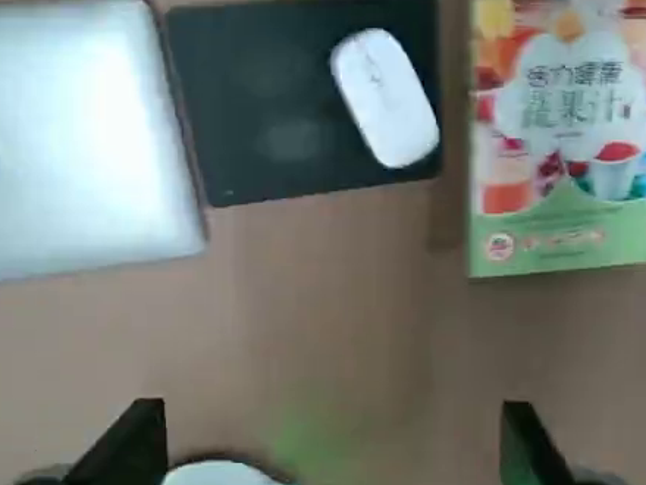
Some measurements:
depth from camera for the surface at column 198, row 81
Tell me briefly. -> The depth is 445 mm.
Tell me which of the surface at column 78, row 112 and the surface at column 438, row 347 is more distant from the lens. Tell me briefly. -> Looks like the surface at column 438, row 347.
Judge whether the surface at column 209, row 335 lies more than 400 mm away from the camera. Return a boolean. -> True
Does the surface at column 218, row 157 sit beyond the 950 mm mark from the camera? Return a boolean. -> False
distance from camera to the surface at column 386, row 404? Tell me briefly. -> 617 mm.
